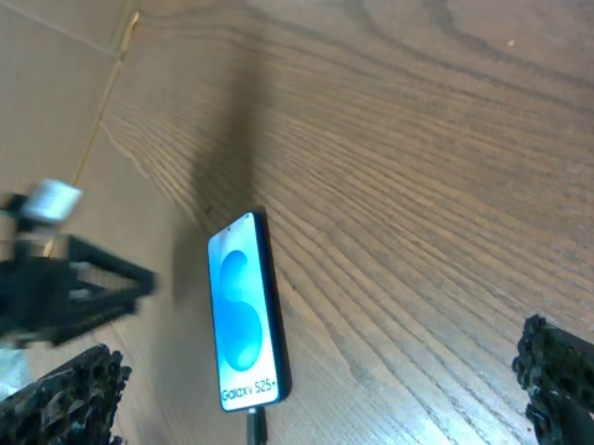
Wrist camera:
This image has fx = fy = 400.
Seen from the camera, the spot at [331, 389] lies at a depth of 27cm.
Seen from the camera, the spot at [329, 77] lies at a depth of 33cm.
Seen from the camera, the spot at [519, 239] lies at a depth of 21cm.
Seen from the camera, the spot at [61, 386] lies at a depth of 8cm.
